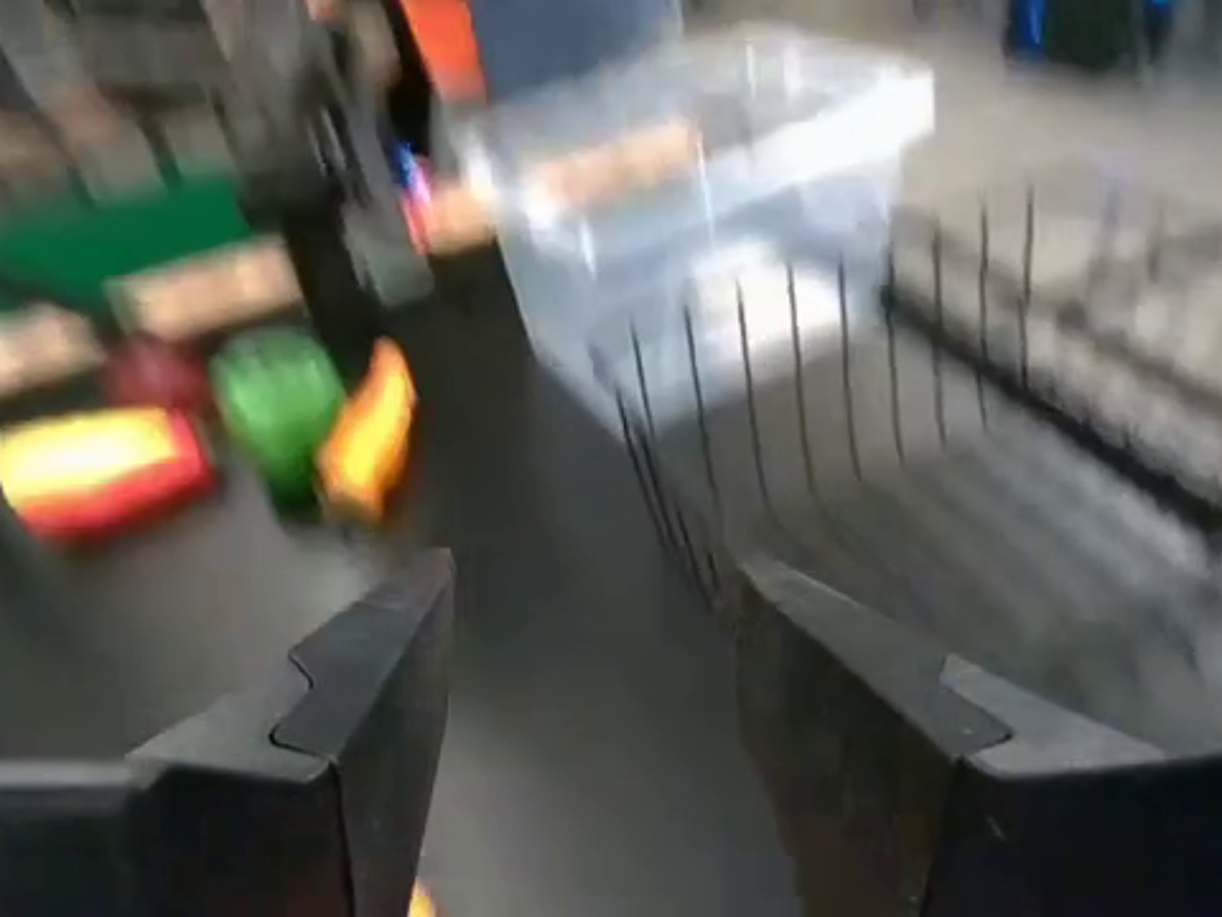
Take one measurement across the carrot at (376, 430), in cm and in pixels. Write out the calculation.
Real size ≈ 4.4 cm
Opposite edges: (343, 415), (405, 444)
Size in the image = √((405 - 343)² + (444 - 415)²) = 68 px
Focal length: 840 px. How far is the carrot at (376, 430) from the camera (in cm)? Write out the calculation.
Depth = focal length · real size / size in the image = 840 · 4.4 / 68 = 54.4 cm
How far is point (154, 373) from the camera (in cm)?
57.4
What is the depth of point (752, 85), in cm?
60.2
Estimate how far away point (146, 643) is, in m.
0.456
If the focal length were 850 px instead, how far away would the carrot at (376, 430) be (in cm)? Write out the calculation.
Depth = focal length · real size / size in the image = 850 · 4.4 / 68 = 55.0 cm
